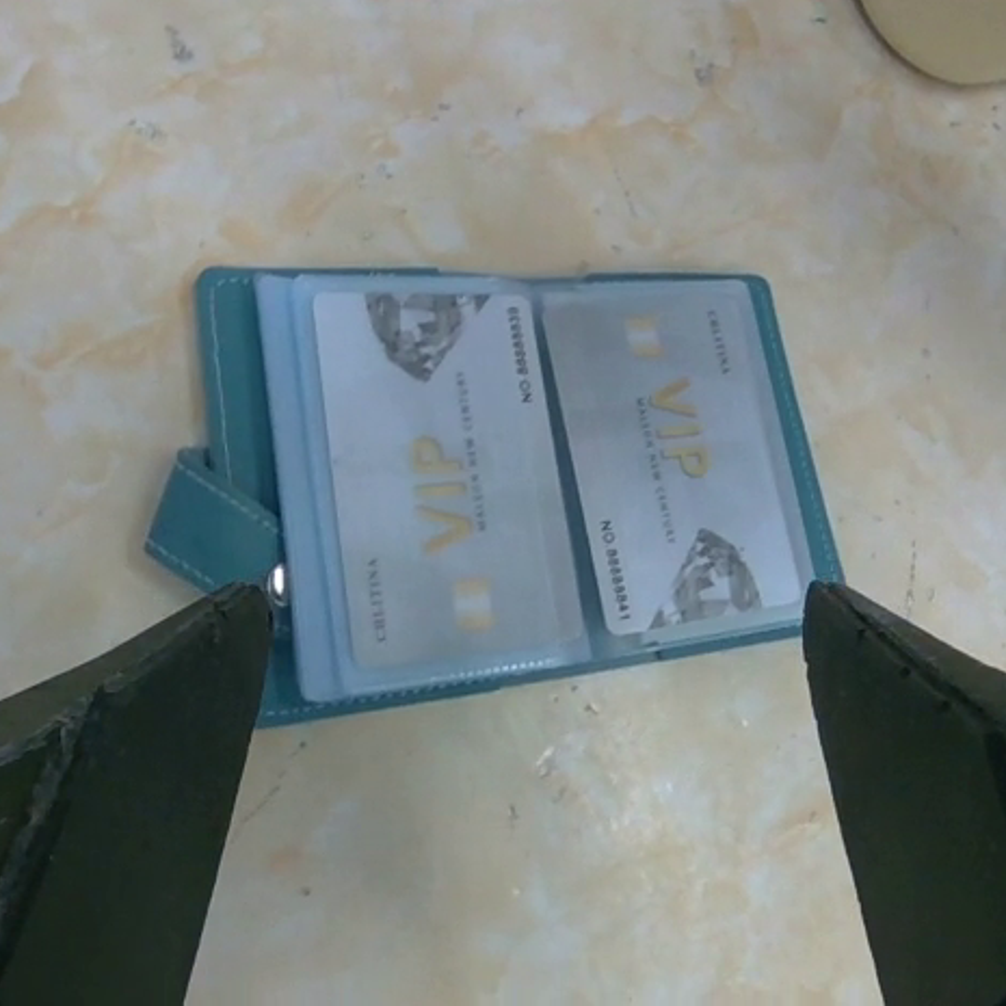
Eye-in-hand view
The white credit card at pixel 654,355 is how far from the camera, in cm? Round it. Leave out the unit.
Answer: 24
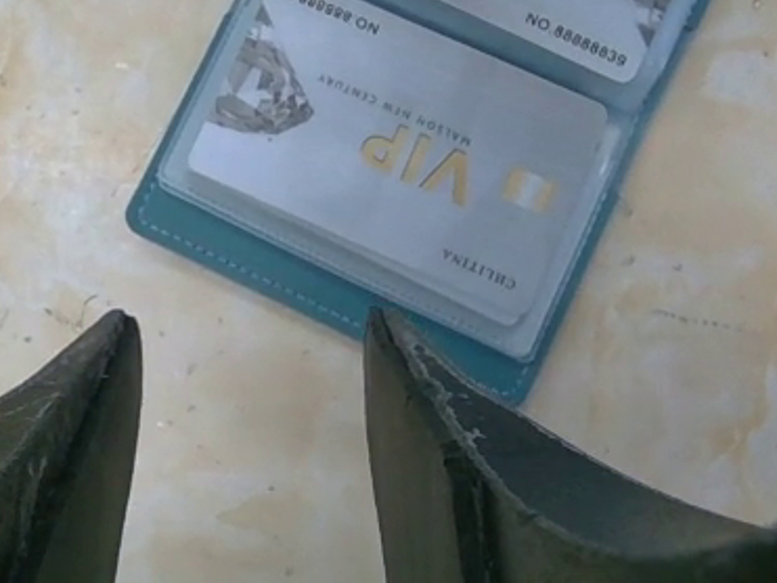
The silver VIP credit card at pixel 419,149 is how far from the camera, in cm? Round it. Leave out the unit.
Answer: 21
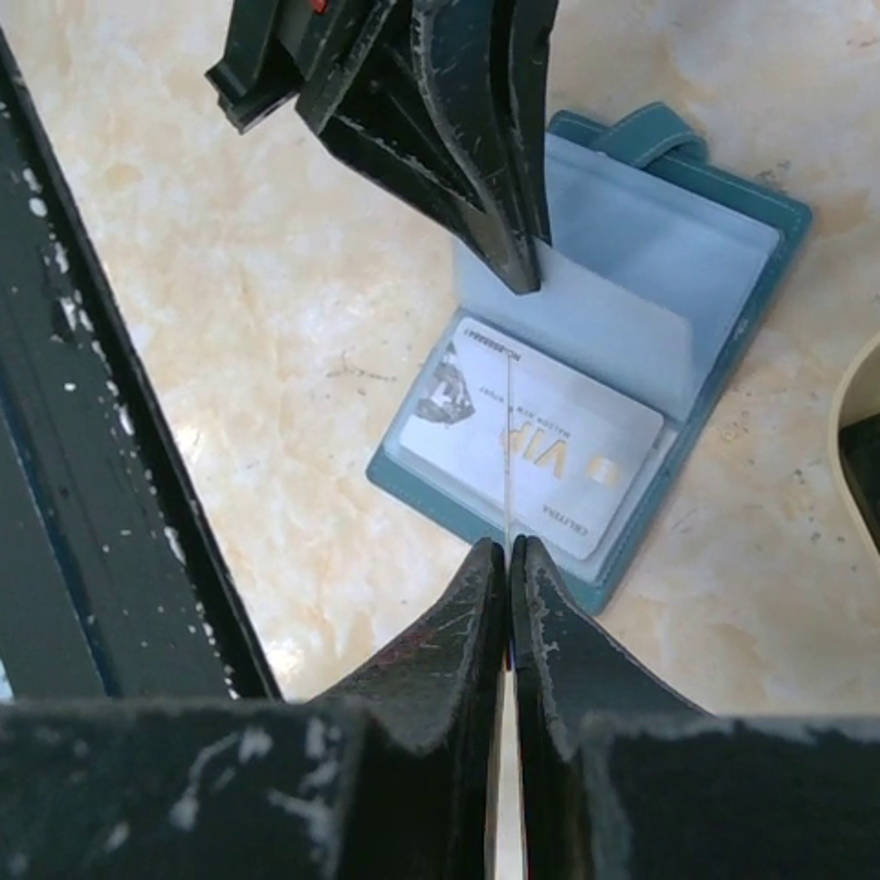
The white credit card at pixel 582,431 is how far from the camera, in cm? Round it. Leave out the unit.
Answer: 28
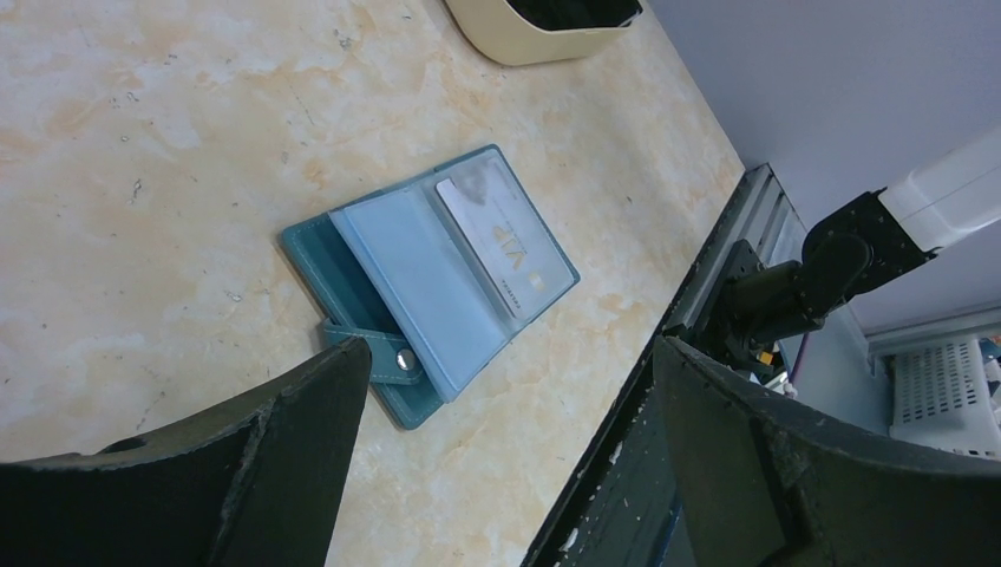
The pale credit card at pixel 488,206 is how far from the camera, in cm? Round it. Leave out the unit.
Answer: 29
